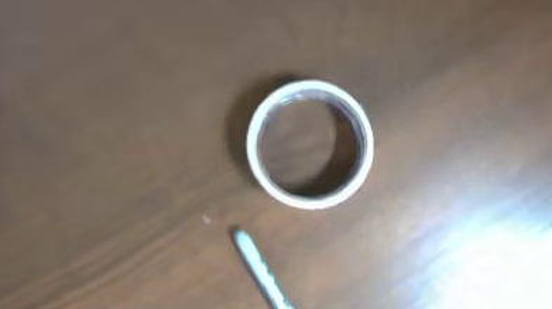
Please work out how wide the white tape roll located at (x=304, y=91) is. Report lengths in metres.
0.092 m
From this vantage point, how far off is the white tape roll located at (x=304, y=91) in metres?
0.337 m
